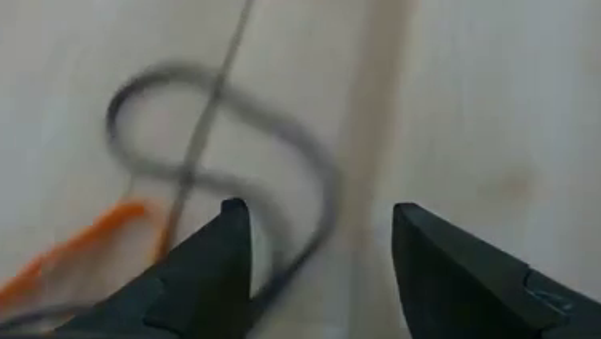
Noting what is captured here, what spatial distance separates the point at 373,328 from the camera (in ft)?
0.385

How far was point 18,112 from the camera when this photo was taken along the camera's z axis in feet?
0.412

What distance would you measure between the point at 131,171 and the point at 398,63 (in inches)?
2.92

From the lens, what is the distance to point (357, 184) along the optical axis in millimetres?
127

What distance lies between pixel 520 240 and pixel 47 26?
0.132 metres

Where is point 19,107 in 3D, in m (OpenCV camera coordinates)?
(-0.071, -0.016, 0.126)

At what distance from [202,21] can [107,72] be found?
28mm

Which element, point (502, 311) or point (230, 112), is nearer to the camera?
point (502, 311)

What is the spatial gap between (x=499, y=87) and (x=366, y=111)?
0.036 metres

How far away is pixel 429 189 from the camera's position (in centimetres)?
12.8

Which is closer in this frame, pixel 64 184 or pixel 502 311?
pixel 502 311

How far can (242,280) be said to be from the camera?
0.296ft

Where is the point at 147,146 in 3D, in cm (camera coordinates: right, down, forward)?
(-3.8, -0.6, 12.6)

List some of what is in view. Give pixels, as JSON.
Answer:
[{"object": "black rubber band", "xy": [224, 138]}, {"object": "orange rubber band", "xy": [93, 234]}]

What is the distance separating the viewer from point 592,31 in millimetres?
145

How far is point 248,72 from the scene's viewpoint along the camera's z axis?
0.134 meters

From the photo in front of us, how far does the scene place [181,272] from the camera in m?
0.074

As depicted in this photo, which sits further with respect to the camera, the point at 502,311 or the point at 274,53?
the point at 274,53
